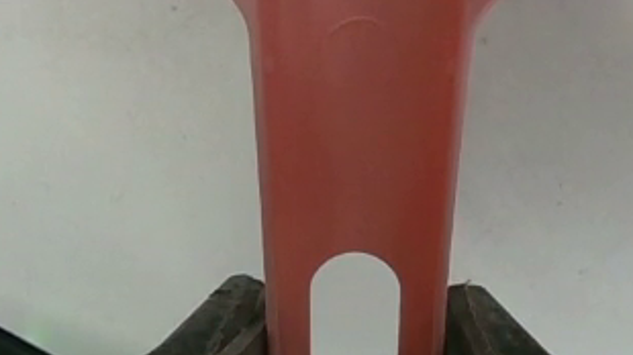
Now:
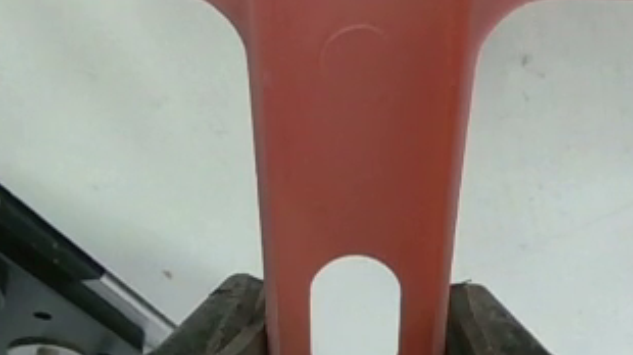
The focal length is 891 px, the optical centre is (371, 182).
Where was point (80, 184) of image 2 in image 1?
[93, 317]
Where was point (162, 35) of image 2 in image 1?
[84, 116]
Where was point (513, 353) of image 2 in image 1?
on the gripper
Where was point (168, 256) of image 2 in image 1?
out of view
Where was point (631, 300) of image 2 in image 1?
out of view
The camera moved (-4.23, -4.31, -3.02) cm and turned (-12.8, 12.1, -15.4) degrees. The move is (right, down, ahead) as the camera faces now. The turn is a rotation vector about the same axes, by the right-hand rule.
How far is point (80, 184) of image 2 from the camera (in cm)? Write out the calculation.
Match in image 1: (93, 317)
Lens distortion: small
Without the rotation = (93, 317) rotated by (12.8, -12.1, 15.4) degrees = (-132, 8)
Parallax in x = -132 - 80 = -212 px
Pixels from centre = -132 - 371 = -503 px
Depth = (focal length * move right - pixels from centre * move ahead) / parallax = (891 * (-4.23) - (-503) * (-3.02)) / (-212) = (-3768.93 - 1519.06) / (-212) = -5287.99 / (-212) = 24.9 cm
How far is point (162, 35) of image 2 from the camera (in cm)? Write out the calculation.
Match in image 1: (84, 116)
Lens distortion: small
Without the rotation = (84, 116) rotated by (12.8, -12.1, 15.4) degrees = (-102, -222)
Parallax in x = -102 - 162 = -264 px
Pixels from centre = -102 - 371 = -473 px
Depth = (focal length * move right - pixels from centre * move ahead) / parallax = (891 * (-4.23) - (-473) * (-3.02)) / (-264) = (-3768.93 - 1428.46) / (-264) = -5197.39 / (-264) = 19.7 cm
